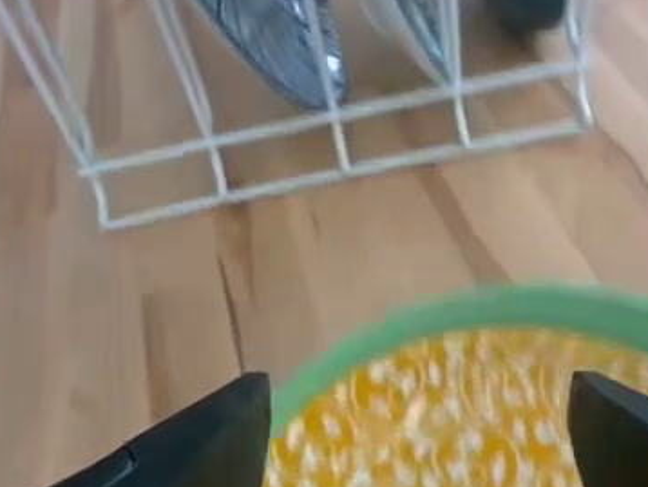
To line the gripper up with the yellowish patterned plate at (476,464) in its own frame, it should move 2.7 cm right and 8.6 cm down.
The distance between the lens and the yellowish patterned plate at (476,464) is 22.9 cm.
